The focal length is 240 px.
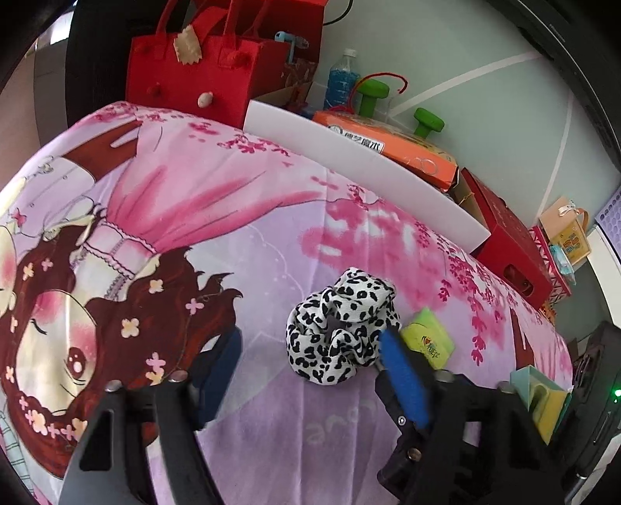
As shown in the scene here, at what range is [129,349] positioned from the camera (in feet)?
0.33

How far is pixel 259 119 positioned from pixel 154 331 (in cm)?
28.9

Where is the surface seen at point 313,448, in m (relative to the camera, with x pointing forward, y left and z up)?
(0.108, -0.002, -0.104)

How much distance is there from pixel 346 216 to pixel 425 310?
11.7 centimetres

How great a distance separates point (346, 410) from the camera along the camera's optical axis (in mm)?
128

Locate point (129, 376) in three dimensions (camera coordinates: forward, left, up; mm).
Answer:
(92, 98, -59)

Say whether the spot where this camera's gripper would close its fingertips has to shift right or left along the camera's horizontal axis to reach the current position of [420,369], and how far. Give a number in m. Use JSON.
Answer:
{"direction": "right", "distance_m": 0.043}

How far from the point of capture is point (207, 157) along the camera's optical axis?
20.9 cm

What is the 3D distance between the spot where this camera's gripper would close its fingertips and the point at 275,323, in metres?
0.03

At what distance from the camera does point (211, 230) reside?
165 mm

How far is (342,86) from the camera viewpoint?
15.85 inches

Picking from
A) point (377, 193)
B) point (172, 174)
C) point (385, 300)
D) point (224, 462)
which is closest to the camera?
point (224, 462)

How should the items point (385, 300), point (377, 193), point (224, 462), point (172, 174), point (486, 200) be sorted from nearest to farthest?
point (224, 462) → point (385, 300) → point (172, 174) → point (377, 193) → point (486, 200)

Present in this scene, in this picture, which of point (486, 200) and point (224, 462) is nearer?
point (224, 462)

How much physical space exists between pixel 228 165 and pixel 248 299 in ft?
0.47

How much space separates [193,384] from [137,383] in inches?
2.61

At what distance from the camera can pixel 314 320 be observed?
132 millimetres

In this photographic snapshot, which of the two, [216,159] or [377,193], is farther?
[377,193]

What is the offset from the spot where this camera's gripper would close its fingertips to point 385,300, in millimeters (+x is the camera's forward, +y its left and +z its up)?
(3, -44, 15)

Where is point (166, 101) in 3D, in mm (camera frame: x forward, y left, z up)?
(277, 242, 282)

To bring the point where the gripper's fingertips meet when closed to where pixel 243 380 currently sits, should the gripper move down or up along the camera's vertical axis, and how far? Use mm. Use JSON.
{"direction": "down", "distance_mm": 28}

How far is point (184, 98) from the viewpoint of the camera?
27.2cm

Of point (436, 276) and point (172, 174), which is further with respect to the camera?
point (436, 276)

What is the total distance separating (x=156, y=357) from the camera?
0.346 feet

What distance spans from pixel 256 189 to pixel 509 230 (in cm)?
48.2

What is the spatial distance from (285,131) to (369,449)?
0.35 m

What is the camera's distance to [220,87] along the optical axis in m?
0.26
